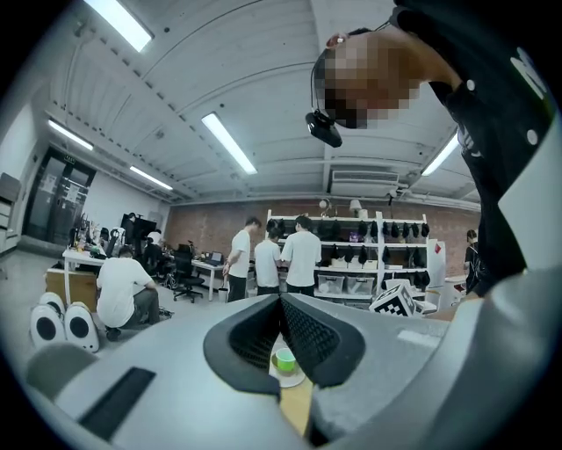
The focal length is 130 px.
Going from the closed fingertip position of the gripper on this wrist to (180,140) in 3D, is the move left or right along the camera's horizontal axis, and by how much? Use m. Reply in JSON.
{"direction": "left", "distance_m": 1.773}

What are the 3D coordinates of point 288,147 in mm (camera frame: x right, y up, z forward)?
(154, 1326, 2005)

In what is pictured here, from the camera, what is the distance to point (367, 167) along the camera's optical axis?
212.6 centimetres

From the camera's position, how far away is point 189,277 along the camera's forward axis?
2.525 m

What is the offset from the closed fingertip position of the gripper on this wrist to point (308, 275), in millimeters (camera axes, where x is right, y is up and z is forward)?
(352, -541, 1438)

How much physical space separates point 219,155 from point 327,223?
7.847 feet

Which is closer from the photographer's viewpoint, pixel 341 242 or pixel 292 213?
pixel 341 242

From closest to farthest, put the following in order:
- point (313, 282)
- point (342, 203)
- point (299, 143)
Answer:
point (313, 282), point (299, 143), point (342, 203)

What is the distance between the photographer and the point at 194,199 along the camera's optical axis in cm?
394.9

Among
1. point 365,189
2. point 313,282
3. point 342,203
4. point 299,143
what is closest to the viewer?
point 313,282

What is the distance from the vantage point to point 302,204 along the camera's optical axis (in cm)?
303.4

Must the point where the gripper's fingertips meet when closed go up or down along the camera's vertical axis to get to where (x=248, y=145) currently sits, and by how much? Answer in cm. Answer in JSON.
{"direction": "up", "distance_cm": 143.7}

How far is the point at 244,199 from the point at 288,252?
7.414 ft

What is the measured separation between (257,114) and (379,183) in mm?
2397

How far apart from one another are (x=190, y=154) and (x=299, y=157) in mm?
2141

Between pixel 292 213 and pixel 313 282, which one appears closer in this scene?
pixel 313 282

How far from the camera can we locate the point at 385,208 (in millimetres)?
2510

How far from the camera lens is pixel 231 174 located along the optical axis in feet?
7.359

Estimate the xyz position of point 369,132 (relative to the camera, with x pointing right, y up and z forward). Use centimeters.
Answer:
(129.8, 136.9, 145.4)

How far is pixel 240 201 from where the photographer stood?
3486 millimetres

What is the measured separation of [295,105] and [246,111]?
64.1 cm

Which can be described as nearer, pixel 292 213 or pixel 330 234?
pixel 330 234

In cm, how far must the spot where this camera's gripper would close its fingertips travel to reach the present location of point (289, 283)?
160.9

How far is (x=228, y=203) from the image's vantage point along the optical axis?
3585mm

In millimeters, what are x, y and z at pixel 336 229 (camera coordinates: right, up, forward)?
(951, -47, 2089)

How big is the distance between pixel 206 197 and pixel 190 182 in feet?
2.357

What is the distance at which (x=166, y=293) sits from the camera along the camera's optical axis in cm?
209.1
